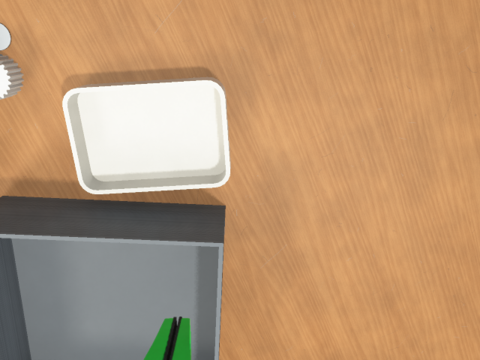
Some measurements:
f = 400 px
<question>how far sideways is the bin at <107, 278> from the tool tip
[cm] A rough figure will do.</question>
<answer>Left: 13 centimeters</answer>
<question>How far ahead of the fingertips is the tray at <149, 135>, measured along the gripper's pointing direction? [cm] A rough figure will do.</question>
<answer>28 centimeters</answer>
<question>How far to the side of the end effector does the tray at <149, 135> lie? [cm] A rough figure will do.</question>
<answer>Left: 7 centimeters</answer>
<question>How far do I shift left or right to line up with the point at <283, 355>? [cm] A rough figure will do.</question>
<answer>Right: 7 centimeters</answer>
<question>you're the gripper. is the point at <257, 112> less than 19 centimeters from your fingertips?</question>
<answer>No</answer>
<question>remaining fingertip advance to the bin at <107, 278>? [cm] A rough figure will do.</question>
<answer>28 centimeters</answer>
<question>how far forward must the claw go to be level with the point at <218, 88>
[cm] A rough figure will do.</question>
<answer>25 centimeters</answer>
